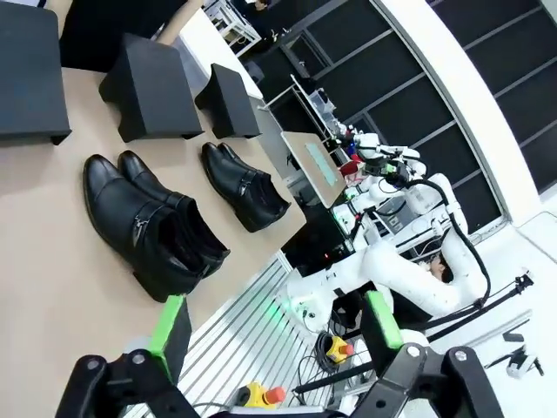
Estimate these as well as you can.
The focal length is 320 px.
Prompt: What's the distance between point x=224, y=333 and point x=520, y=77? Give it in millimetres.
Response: ~4254 millimetres.

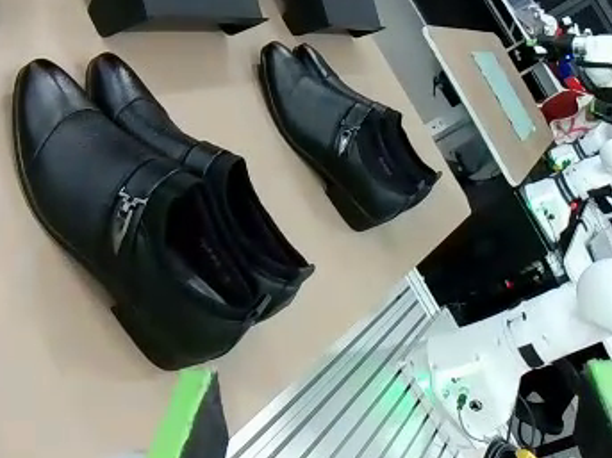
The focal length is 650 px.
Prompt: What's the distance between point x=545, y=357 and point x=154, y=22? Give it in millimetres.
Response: ~757 millimetres.

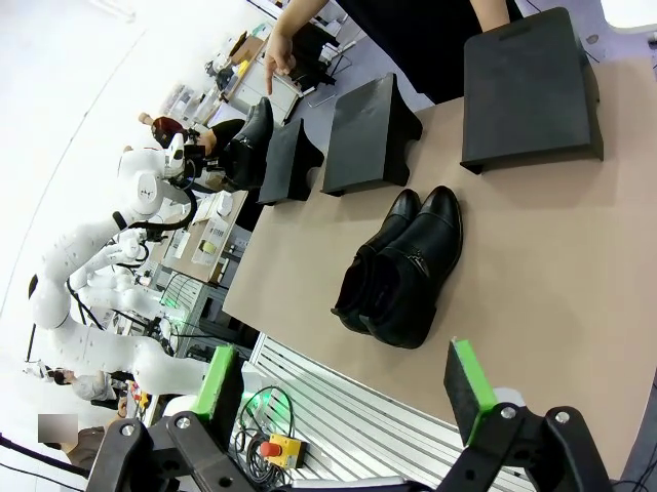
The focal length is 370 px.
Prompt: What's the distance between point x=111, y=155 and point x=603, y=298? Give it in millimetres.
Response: ~5335 millimetres.

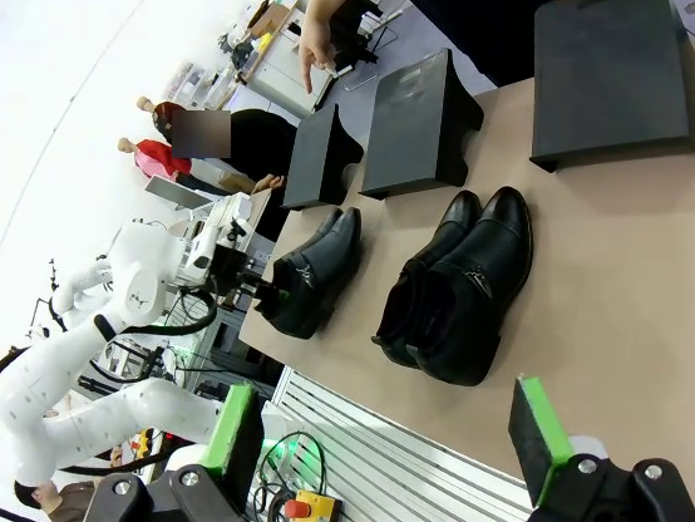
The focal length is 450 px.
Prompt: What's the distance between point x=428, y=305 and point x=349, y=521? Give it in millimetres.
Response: ~523 millimetres.

